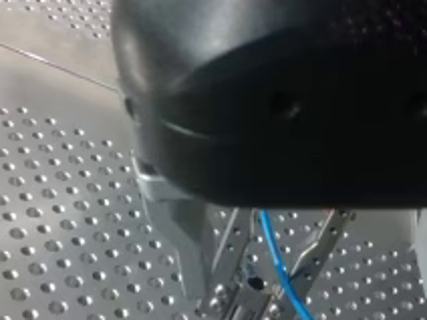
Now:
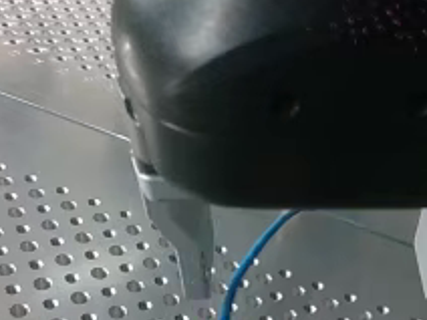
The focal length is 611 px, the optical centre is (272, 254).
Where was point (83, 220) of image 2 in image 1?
[73, 146]
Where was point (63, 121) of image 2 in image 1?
[40, 63]
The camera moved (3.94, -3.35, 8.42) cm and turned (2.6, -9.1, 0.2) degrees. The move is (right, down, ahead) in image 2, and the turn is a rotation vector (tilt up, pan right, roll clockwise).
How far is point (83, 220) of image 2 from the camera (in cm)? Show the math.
Match in image 1: (73, 146)
Lens distortion: small
Corrected for the turn = (73, 146) rotated by (-2.6, 9.1, -0.2) degrees = (177, 178)
Shift in x = 177 - 83 = 94 px
Pixels from centre = 177 - 272 = -95 px
Depth = (focal length * move right - pixels from centre * move ahead) / shift = (611 * 3.94 - (-95) * 8.42) / 94 = (2407.34 - (-799.9)) / 94 = 3207.24 / 94 = 34.1 cm
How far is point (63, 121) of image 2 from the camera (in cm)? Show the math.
Match in image 1: (40, 63)
Lens distortion: small
Corrected for the turn = (40, 63) rotated by (-2.6, 9.1, -0.2) degrees = (147, 102)
Shift in x = 147 - 63 = 84 px
Pixels from centre = 147 - 272 = -125 px
Depth = (focal length * move right - pixels from centre * move ahead) / shift = (611 * 3.94 - (-125) * 8.42) / 84 = (2407.34 - (-1052.5)) / 84 = 3459.84 / 84 = 41.2 cm
